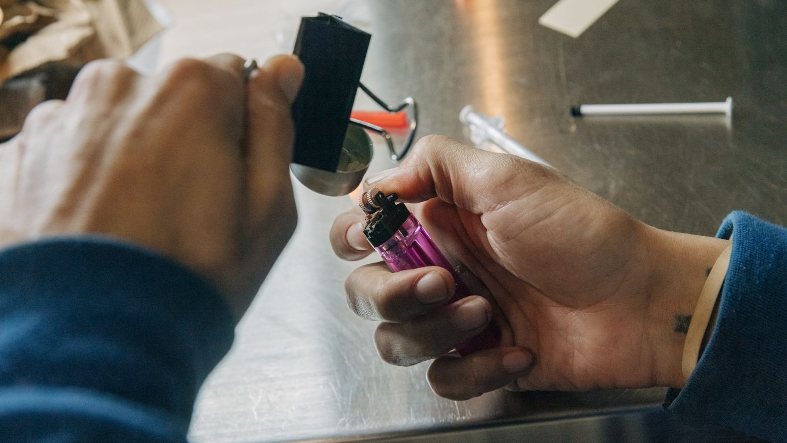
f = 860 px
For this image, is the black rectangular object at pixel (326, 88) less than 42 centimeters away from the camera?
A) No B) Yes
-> B) Yes
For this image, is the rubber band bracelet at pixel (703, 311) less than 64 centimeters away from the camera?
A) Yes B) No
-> A) Yes
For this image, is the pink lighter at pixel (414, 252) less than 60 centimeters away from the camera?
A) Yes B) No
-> A) Yes
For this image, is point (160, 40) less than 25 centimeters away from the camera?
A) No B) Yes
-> A) No
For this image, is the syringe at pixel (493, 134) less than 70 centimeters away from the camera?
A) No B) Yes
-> B) Yes
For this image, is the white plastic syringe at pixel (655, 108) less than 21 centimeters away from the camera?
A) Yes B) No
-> B) No
